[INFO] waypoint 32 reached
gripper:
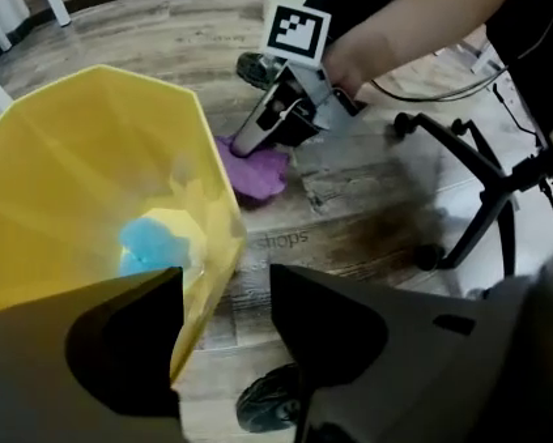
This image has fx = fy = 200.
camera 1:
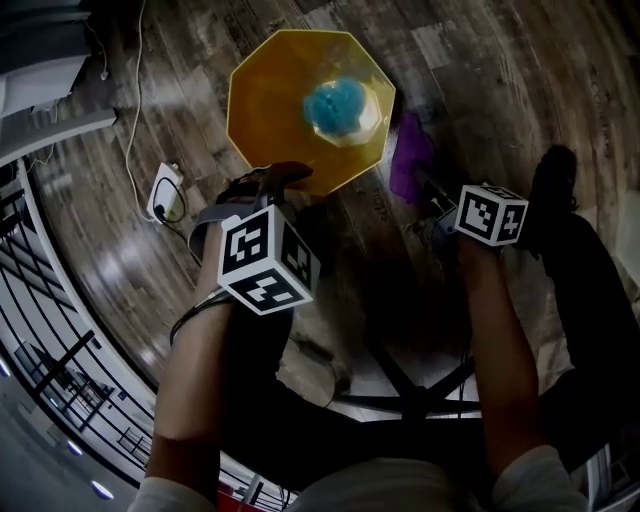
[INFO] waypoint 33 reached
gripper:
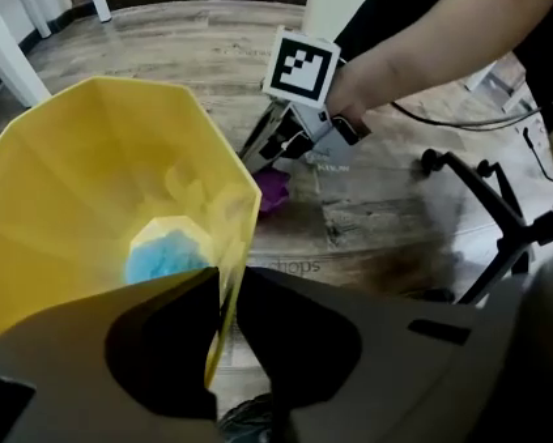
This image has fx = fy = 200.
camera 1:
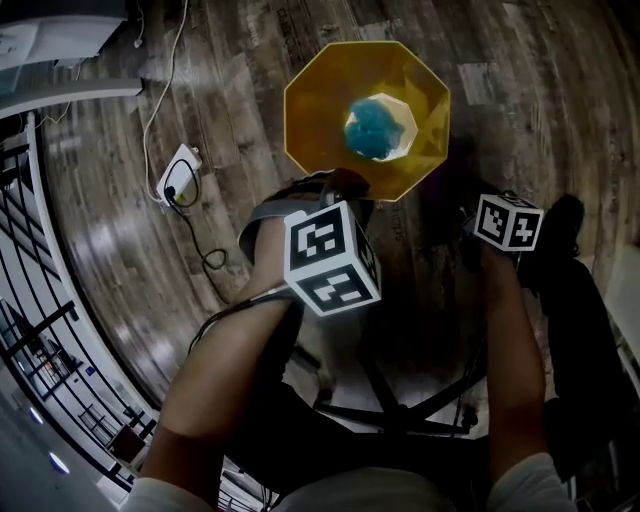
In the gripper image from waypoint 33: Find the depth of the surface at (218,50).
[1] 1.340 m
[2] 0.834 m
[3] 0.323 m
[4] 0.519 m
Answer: [4] 0.519 m
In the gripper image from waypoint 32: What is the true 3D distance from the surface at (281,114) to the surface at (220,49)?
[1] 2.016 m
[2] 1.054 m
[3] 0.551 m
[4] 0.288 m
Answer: [3] 0.551 m
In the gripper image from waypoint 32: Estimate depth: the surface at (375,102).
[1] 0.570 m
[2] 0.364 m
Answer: [1] 0.570 m
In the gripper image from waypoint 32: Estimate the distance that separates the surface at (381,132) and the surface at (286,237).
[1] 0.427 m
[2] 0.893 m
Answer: [1] 0.427 m
